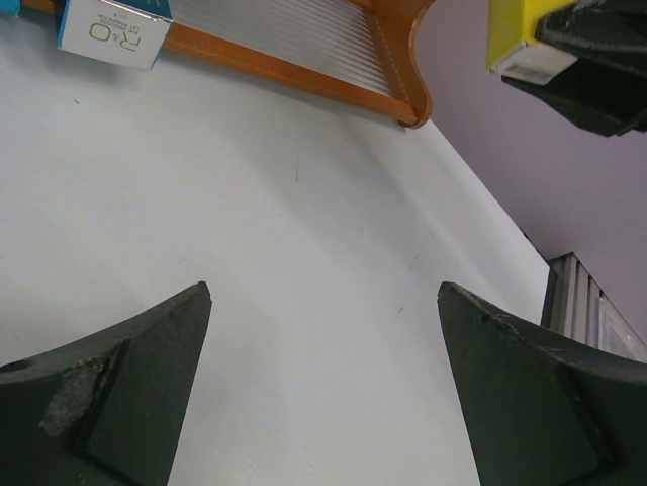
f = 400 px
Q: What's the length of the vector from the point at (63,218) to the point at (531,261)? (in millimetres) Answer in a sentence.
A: The segment joining the point at (63,218) and the point at (531,261) has a length of 499 millimetres.
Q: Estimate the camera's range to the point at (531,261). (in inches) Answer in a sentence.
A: The depth of the point at (531,261) is 19.8 inches.
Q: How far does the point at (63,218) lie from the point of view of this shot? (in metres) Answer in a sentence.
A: Seen from the camera, the point at (63,218) lies at a depth of 0.206 metres.
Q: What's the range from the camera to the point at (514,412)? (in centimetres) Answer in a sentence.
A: The point at (514,412) appears at a camera distance of 9.0 centimetres.
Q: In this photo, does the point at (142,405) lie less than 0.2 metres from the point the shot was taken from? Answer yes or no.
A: Yes
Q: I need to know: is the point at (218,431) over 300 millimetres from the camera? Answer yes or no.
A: No
